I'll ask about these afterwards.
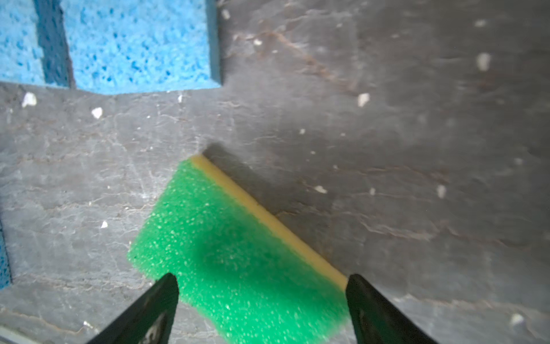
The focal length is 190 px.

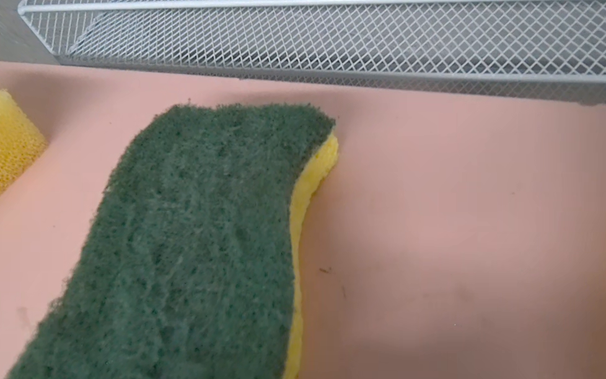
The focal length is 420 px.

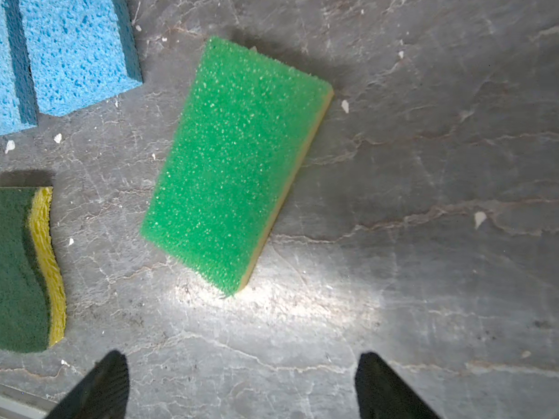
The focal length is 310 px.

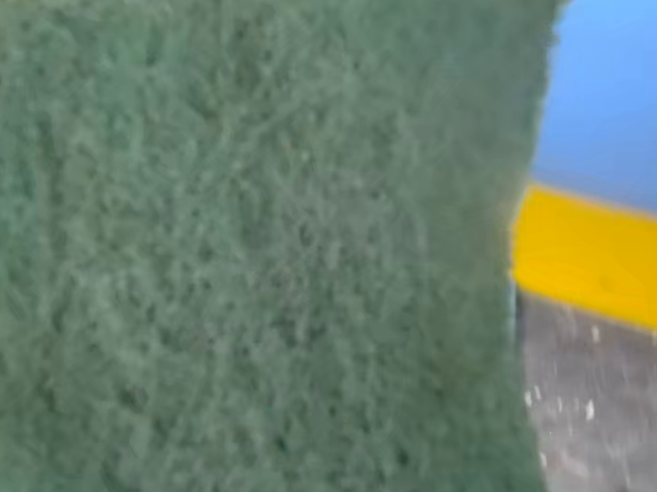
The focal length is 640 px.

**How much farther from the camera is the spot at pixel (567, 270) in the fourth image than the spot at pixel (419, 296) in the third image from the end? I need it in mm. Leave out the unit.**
290

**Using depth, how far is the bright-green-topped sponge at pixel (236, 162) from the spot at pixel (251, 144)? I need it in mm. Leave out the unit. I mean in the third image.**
12

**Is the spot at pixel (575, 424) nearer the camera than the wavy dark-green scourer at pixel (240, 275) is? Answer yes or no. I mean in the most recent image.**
No.

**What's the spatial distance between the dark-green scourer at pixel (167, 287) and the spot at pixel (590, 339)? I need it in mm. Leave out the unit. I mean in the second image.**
109

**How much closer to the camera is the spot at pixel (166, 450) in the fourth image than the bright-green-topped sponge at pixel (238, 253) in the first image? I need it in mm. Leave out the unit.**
32

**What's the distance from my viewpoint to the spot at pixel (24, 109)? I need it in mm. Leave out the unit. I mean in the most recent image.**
68

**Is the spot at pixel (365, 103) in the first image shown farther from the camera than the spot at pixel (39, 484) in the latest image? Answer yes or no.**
Yes.

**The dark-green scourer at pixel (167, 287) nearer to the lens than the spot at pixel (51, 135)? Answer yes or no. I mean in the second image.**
Yes.

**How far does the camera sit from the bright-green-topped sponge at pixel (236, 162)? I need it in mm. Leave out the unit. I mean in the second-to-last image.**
156

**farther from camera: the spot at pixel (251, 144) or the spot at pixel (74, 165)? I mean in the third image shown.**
spot at pixel (74, 165)

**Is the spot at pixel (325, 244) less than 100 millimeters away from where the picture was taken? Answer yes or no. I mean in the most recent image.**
Yes.

